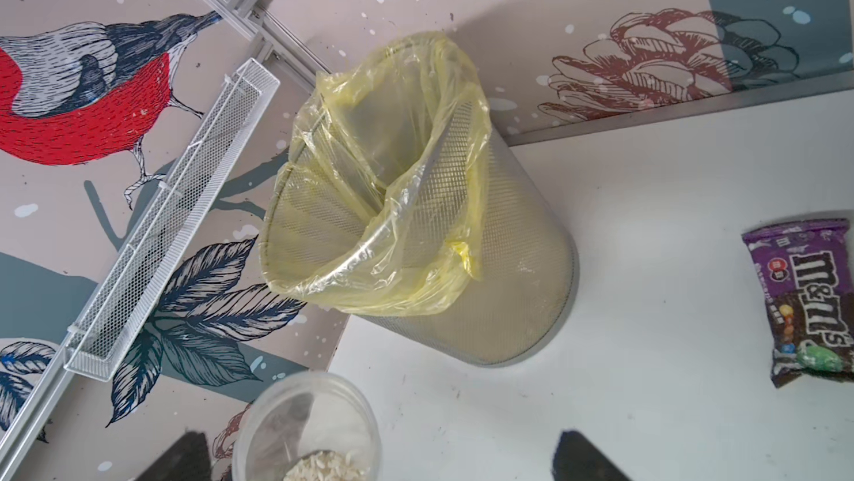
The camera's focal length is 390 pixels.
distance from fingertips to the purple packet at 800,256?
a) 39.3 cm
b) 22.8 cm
a
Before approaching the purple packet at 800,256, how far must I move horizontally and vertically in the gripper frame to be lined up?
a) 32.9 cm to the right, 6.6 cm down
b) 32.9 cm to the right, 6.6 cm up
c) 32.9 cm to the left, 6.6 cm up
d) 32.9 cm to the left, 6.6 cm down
a
